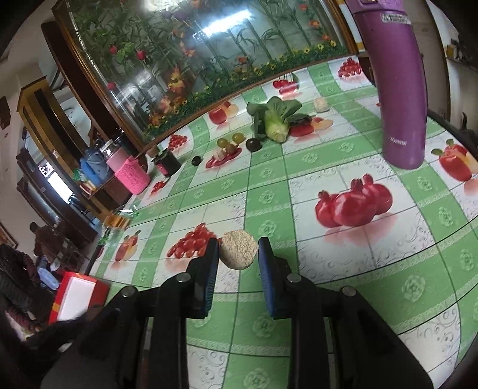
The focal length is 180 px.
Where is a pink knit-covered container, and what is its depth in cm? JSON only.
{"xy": [133, 179], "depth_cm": 47.6}
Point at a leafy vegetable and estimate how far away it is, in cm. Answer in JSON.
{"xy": [276, 120], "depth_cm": 30.4}
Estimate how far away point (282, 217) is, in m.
0.197
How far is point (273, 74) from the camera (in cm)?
98.0
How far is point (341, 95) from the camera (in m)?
0.339
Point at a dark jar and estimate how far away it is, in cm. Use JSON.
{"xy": [167, 163], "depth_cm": 44.5}
